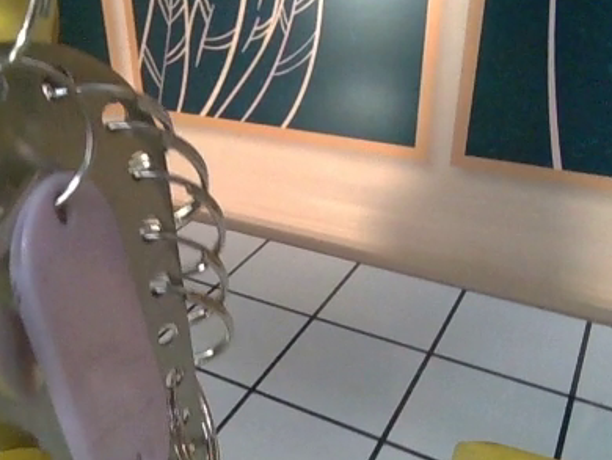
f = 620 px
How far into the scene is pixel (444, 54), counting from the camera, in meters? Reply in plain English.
Maybe 0.518 m.

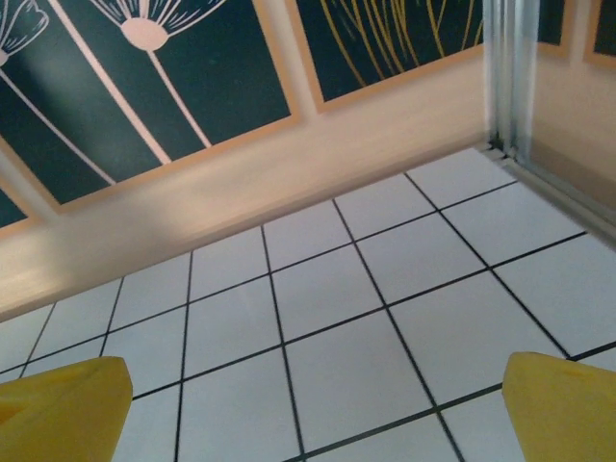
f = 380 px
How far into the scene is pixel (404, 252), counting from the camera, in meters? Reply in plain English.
Maybe 0.390 m.

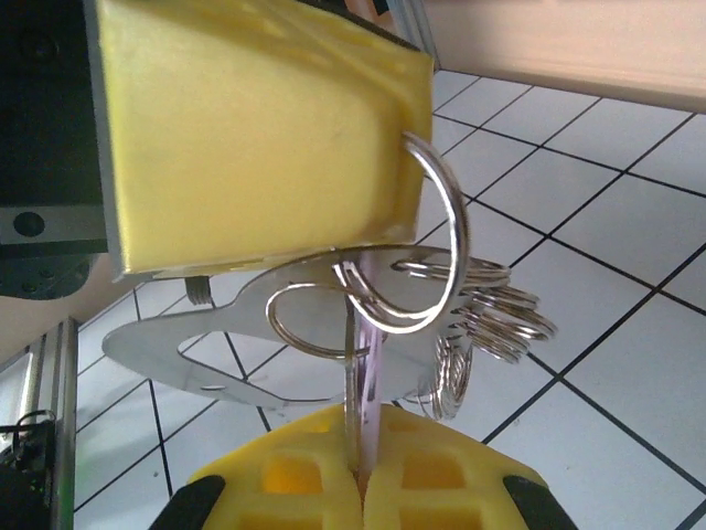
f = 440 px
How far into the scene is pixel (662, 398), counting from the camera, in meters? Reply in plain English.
Maybe 0.270 m.

